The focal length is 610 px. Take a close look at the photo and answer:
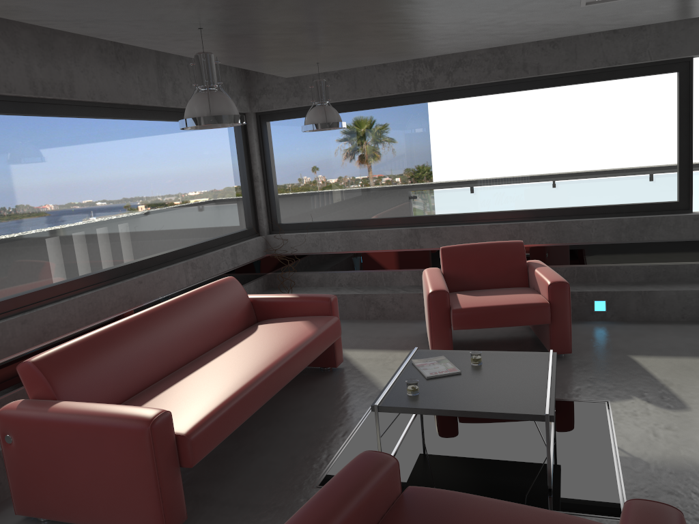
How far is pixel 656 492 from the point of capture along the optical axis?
3.09 m

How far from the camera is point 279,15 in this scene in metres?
3.39

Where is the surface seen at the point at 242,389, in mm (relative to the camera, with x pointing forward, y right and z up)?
(3642, -643, -766)

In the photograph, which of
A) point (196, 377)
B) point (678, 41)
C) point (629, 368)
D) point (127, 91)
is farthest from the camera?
point (678, 41)

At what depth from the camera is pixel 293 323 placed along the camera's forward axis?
5007 mm

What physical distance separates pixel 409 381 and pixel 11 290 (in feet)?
9.37

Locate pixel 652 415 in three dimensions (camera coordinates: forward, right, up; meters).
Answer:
(3.93, 1.97, -0.99)

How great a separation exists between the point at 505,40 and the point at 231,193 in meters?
3.55

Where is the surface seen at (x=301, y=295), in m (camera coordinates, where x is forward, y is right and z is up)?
(5.29, -0.42, -0.30)

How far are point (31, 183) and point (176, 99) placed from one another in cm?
187

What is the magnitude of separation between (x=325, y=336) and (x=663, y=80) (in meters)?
4.19

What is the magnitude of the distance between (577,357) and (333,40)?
10.6 ft

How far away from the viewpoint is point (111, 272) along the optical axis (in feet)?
16.8

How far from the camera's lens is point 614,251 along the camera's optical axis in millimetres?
6213

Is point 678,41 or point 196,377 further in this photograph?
point 678,41

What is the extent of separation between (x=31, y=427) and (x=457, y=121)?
512 centimetres

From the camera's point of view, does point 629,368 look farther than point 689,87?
No

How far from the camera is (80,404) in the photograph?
318cm

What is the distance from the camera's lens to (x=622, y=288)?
5.97 m

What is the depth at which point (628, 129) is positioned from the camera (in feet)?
20.1

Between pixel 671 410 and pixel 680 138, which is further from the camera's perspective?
pixel 680 138

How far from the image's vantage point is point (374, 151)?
704 centimetres

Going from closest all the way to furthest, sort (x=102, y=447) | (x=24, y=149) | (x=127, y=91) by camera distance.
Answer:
(x=102, y=447)
(x=24, y=149)
(x=127, y=91)
